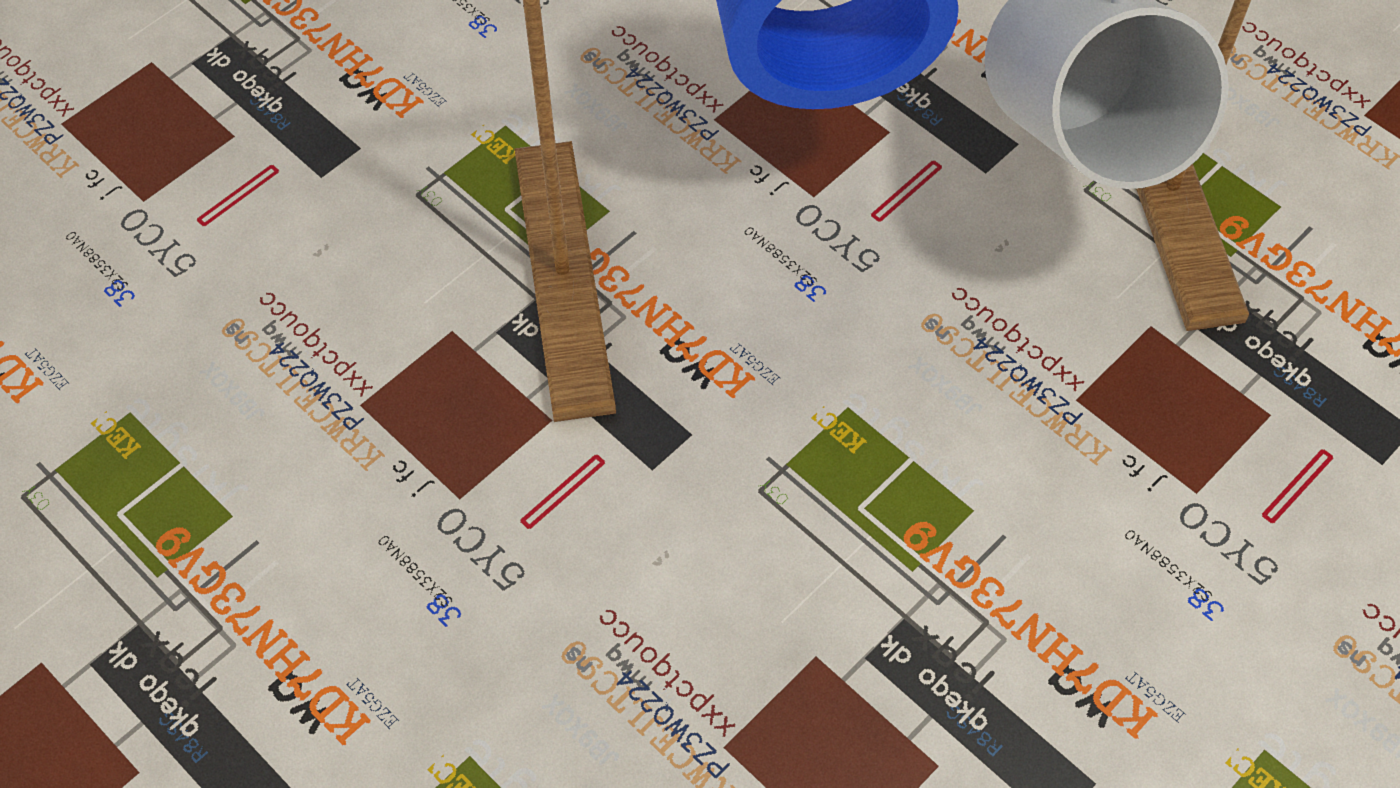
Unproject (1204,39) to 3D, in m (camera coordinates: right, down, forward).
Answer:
(0.209, -0.147, 0.753)

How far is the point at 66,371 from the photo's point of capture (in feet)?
2.904

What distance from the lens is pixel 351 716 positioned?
79.7 cm

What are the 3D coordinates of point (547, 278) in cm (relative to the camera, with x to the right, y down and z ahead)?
(-7.5, -5.7, 89.8)

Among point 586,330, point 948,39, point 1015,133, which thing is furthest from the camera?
point 1015,133

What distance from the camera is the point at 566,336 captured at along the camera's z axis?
881 mm

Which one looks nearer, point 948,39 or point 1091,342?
point 948,39

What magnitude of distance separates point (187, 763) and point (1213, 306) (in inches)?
20.69

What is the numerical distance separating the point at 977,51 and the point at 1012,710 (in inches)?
14.79

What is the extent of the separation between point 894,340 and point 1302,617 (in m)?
0.230

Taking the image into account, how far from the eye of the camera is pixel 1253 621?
82.0 centimetres

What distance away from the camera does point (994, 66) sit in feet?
2.716

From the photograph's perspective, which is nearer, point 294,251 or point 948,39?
point 948,39

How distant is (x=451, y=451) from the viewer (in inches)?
33.99

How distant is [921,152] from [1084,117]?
0.382 ft

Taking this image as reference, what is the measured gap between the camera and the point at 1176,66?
2.647ft

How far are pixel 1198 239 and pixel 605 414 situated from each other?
1.018ft

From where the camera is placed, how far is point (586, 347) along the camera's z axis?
87.8 centimetres

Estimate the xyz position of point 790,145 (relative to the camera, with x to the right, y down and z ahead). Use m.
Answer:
(0.048, -0.131, 0.955)

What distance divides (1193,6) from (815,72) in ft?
0.967

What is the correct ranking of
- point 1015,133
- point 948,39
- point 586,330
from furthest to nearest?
point 1015,133, point 586,330, point 948,39

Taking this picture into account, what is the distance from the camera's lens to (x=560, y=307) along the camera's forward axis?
890mm
